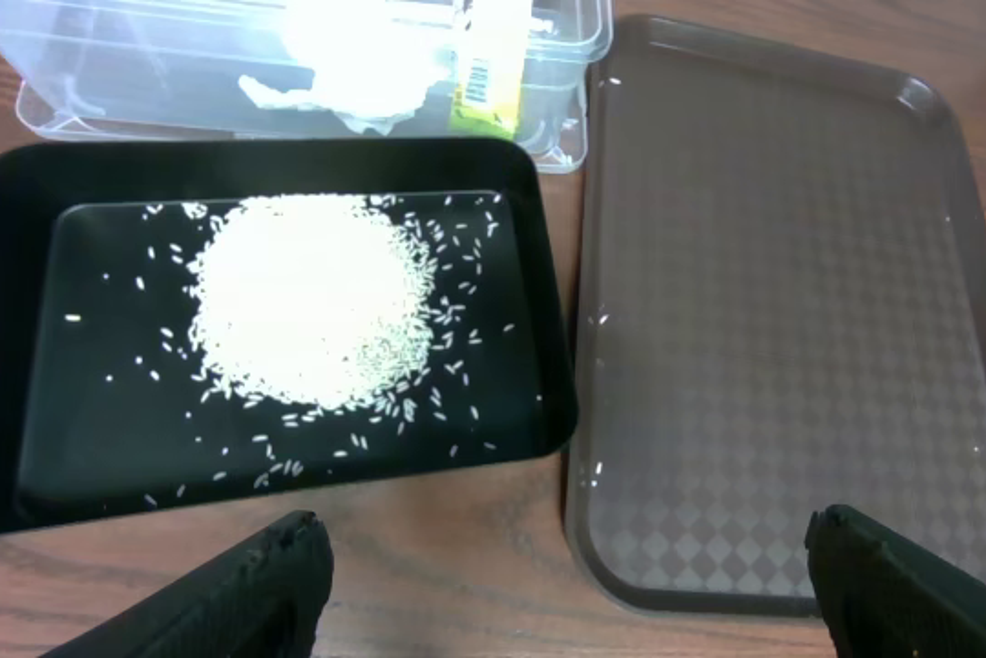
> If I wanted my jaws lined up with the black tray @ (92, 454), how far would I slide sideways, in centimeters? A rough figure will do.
22 left
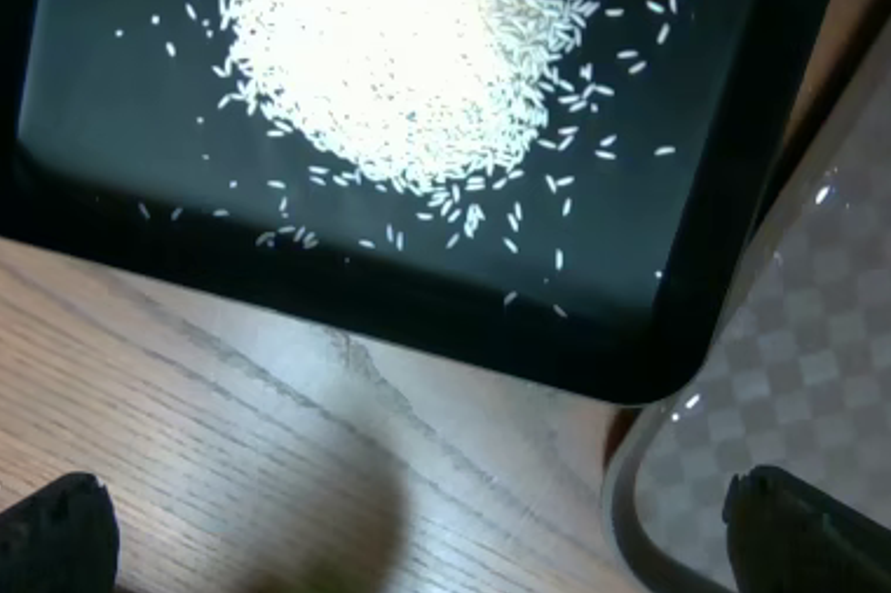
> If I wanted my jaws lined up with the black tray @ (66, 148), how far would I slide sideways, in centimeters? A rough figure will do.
13 left
